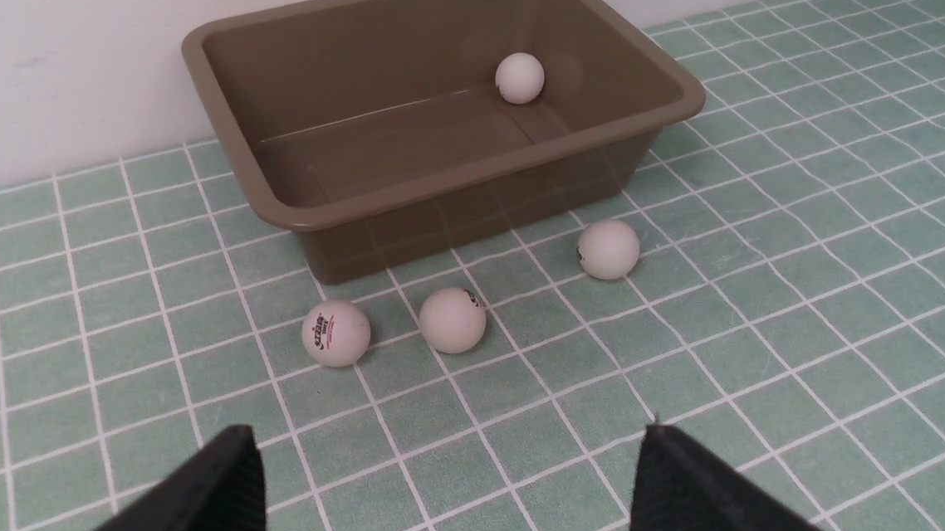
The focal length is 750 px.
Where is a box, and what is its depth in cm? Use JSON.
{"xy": [394, 163], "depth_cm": 57.3}
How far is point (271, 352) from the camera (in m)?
0.451
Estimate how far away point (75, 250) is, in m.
0.503
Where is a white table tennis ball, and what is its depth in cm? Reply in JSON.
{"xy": [450, 313], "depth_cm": 42.9}
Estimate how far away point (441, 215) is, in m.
0.465
